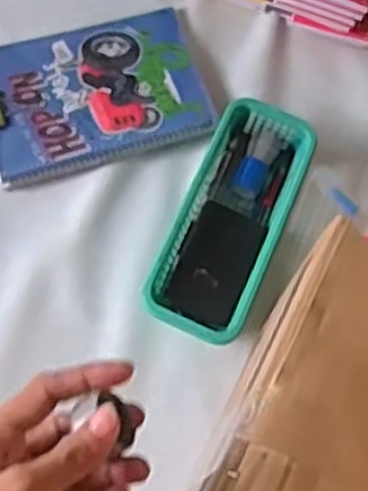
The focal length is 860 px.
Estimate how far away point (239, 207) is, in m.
0.758
